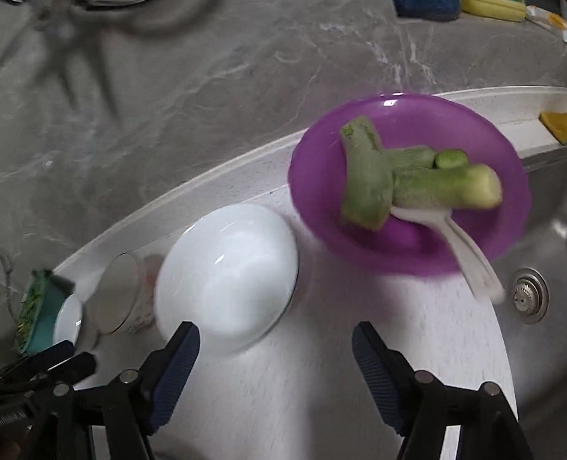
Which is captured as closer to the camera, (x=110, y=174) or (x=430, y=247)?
(x=430, y=247)

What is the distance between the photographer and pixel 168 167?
10.54 inches

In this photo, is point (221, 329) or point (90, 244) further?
point (90, 244)

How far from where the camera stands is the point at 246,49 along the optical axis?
0.18 meters

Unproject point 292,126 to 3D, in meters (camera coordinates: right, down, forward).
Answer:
(0.010, -0.110, 0.255)

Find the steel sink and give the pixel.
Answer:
(559,302)

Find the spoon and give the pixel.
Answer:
[462,252]

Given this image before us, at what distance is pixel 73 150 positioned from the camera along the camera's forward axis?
0.21 meters

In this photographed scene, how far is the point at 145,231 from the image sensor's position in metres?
0.33

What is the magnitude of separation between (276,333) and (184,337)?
148 millimetres

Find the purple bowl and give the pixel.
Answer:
(418, 249)

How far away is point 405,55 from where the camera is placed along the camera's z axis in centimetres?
19.4

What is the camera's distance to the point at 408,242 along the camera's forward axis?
0.22m

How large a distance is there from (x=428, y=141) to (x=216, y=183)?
23.9 centimetres

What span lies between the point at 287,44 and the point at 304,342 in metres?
0.26

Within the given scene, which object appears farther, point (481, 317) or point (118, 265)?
point (118, 265)

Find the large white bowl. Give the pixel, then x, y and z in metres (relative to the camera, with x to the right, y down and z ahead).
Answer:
(227, 273), at (-0.062, 0.048, 0.279)

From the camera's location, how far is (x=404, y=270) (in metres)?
0.16

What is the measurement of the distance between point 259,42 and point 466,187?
206mm

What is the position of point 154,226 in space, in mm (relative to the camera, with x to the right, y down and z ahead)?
(-177, -8, 324)

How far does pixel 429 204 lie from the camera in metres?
0.19
